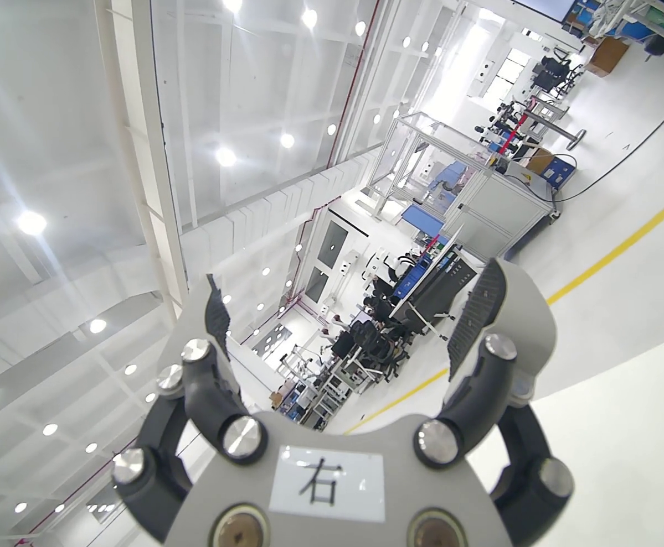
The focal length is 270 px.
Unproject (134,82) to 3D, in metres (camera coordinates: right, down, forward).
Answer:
(-1.766, -1.707, 2.185)

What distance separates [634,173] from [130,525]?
28.959 feet

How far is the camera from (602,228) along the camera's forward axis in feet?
5.873

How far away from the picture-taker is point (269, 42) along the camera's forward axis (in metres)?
3.108

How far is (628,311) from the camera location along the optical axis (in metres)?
1.233

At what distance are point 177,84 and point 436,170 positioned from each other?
3231mm

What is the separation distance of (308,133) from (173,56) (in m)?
2.442

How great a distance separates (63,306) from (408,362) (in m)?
4.579

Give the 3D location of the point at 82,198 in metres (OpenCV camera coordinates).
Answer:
(-2.753, -0.828, 2.781)

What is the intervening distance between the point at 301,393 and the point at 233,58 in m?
5.818

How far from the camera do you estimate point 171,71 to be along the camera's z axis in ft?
8.468

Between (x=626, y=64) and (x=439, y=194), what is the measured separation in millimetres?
3221

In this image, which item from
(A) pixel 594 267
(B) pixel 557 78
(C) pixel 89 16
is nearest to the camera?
(A) pixel 594 267

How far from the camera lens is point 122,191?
310.0 cm

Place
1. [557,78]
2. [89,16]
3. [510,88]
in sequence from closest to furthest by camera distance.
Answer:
[89,16], [557,78], [510,88]

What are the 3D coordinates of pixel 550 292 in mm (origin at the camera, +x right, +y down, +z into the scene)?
(1662, 140, 1962)

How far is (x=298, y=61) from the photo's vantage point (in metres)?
3.565

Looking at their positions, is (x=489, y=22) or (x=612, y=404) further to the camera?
(x=489, y=22)

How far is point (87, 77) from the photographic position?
86.88 inches

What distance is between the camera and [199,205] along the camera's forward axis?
3.889m

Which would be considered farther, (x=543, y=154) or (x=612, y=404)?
(x=543, y=154)

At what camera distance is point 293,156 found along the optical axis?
15.389ft

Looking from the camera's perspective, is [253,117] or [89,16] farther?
[253,117]
